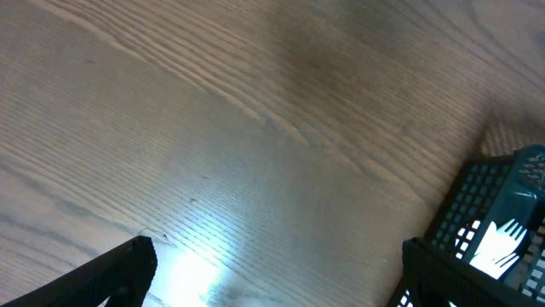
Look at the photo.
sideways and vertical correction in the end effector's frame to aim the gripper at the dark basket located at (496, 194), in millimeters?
right: 212 millimeters / down: 77 millimeters
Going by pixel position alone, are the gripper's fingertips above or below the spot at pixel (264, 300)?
above
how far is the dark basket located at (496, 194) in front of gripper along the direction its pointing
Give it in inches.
about 5.8 inches
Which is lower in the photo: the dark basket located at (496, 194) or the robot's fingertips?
the robot's fingertips
